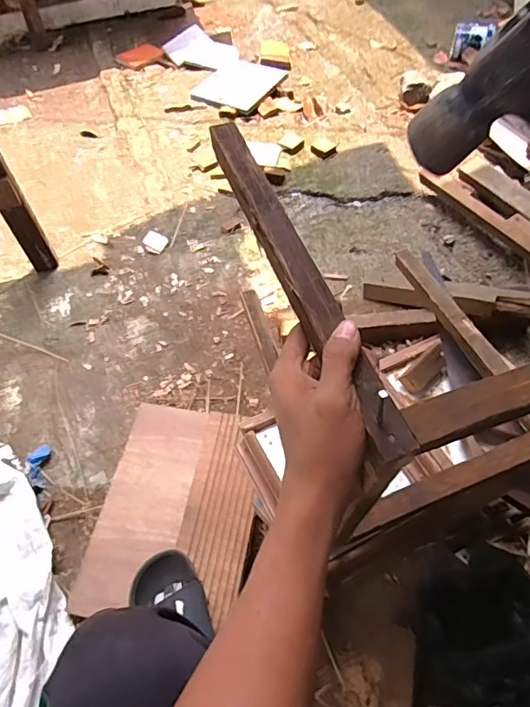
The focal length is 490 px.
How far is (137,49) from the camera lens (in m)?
1.913

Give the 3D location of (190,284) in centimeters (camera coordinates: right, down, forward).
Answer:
(-18.1, -16.8, 120.0)

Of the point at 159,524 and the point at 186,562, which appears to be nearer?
the point at 186,562

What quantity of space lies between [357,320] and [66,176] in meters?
1.028

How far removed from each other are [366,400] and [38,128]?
1768 millimetres

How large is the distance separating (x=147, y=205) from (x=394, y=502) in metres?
1.126

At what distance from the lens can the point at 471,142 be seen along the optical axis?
0.534 feet

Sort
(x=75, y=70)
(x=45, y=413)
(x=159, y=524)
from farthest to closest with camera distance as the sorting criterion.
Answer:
(x=75, y=70), (x=45, y=413), (x=159, y=524)

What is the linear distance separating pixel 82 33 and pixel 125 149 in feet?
2.820

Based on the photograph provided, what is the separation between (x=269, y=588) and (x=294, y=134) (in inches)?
58.34

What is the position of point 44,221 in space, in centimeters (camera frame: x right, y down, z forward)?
(-61.6, -37.0, 137.8)

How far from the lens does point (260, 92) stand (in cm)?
165.4

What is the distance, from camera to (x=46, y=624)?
773mm

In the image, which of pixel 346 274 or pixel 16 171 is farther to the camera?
pixel 16 171

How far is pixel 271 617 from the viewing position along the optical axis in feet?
0.933

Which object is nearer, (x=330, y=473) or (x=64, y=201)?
(x=330, y=473)

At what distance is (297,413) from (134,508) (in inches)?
25.25

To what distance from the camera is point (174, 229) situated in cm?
131.7

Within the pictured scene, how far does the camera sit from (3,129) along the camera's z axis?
1.660 m

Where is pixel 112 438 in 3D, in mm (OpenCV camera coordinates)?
(-303, 168, 978)

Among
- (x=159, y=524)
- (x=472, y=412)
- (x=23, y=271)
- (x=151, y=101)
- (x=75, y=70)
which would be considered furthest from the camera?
(x=75, y=70)

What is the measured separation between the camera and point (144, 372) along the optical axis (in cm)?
106.0

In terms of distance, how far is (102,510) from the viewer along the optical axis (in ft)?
2.887
